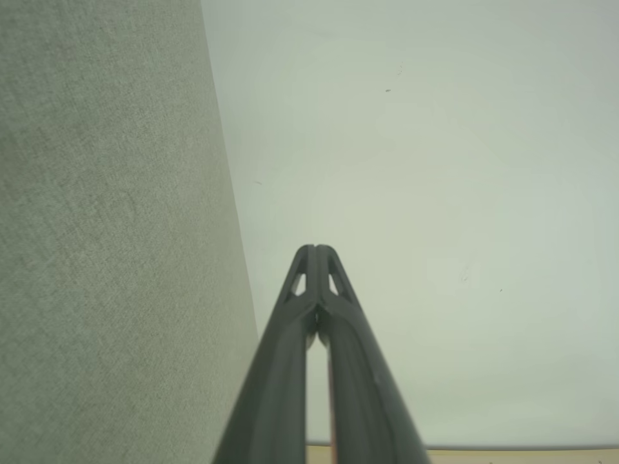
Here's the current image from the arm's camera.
which is deeper the point at column 479, row 386 or the point at column 199, row 24
Answer: point at column 479, row 386
Who's farther from the camera here, the point at column 329, row 75 or the point at column 98, row 53?
Answer: point at column 329, row 75
Which lies at a shorter distance from the camera: the point at column 307, row 194 or the point at column 502, row 29?
Answer: point at column 502, row 29
From where this photo was taken, how far away is the point at column 405, row 340? Use inches. Digits only.
Answer: 32.0
Work out how far the point at column 405, row 340 is from the point at column 502, row 29. Use inches. Digits only.
Answer: 27.2
